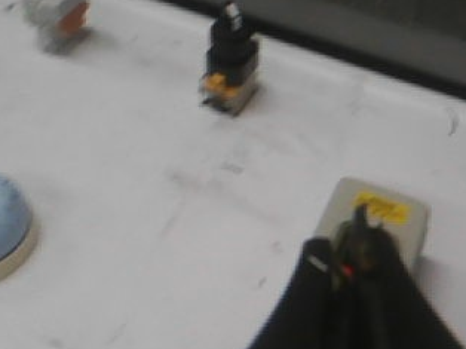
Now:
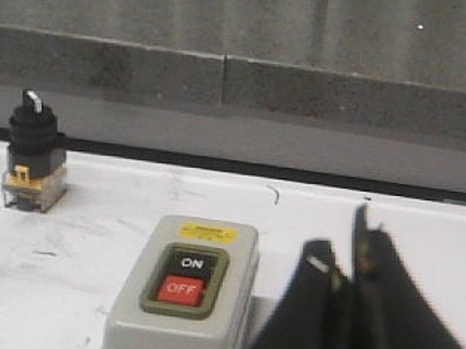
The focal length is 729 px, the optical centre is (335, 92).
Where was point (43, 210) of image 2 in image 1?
[234, 114]
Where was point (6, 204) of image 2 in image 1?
[202, 101]
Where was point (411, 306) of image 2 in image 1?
on the gripper
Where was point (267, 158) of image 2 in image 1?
[453, 75]
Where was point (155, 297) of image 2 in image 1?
hidden
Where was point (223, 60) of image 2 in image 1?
out of view
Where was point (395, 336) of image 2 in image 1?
on the gripper
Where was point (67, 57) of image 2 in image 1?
out of view
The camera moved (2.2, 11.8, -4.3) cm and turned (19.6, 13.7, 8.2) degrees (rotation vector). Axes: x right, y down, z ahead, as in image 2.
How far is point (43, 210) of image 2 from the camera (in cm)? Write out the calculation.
In image 1: (234, 114)
Lens distortion: small
Corrected for the turn = (234, 114) rotated by (-19.6, -13.7, -8.2) degrees = (54, 419)
Disparity in y = 419 − 210 = 209 px
Pixels from centre = 419 − 92 = 327 px
Depth = (focal length × move down − pixels from centre × move ahead) ÷ disparity = (729 × 11.8 − 327 × (-4.3)) ÷ 209 = (8602.2 − (-1406.1)) ÷ 209 = 10008.3 ÷ 209 = 47.9 cm
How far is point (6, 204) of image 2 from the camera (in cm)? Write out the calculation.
In image 1: (202, 101)
Lens distortion: small
Corrected for the turn = (202, 101) rotated by (-19.6, -13.7, -8.2) degrees = (14, 410)
Disparity in y = 410 − 204 = 206 px
Pixels from centre = 410 − 92 = 318 px
Depth = (focal length × move down − pixels from centre × move ahead) ÷ disparity = (729 × 11.8 − 318 × (-4.3)) ÷ 206 = (8602.2 − (-1367.4)) ÷ 206 = 9969.6 ÷ 206 = 48.4 cm
